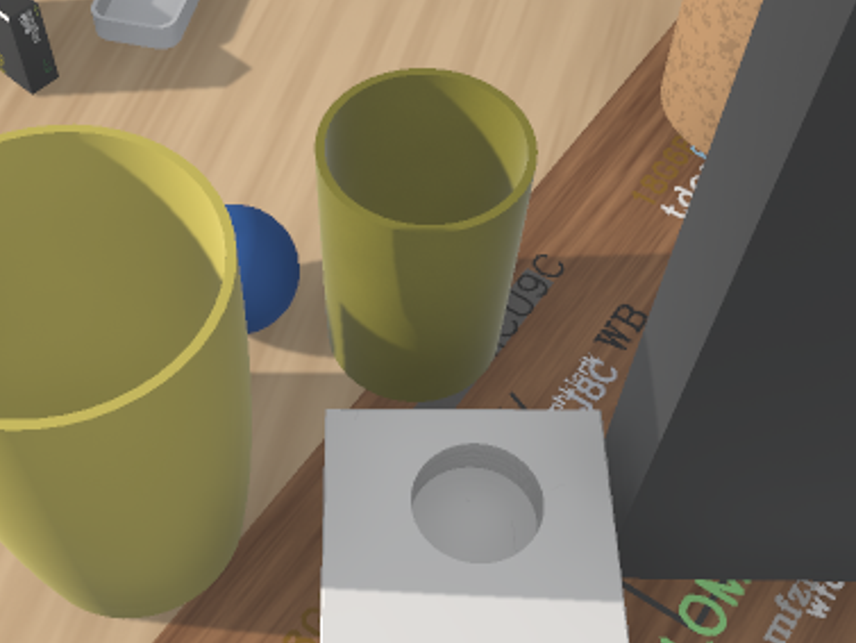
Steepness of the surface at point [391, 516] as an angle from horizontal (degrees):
0
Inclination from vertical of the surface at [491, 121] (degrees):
1
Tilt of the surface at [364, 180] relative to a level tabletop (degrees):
89
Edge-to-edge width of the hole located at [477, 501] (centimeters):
3
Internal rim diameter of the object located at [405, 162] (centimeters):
5
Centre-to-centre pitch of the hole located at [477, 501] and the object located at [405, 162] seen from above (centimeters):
8
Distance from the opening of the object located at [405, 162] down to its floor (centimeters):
8
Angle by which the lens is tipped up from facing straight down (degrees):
35
